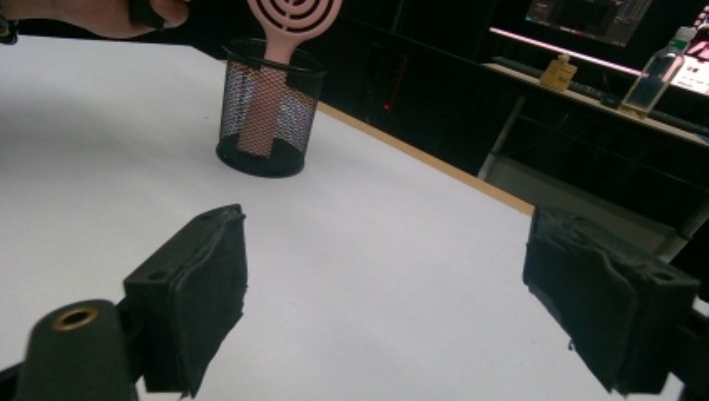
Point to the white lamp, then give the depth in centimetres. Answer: Not found.
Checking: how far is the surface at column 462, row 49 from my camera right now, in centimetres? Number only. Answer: 152
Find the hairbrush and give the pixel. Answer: column 293, row 19
